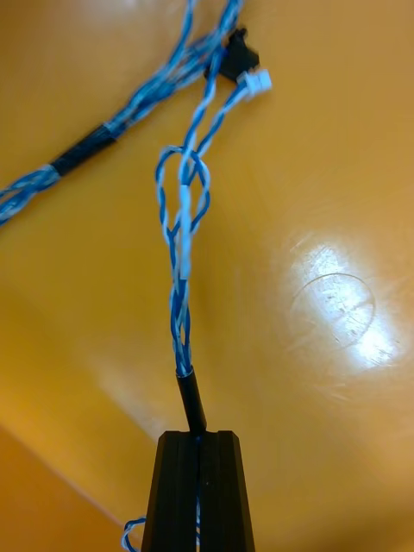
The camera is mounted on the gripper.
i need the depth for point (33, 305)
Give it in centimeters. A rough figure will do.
Maybe 12 centimeters.
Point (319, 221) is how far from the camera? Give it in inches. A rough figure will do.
Depth: 4 inches.
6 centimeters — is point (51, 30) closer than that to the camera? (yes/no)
No.
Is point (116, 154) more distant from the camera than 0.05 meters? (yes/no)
Yes.
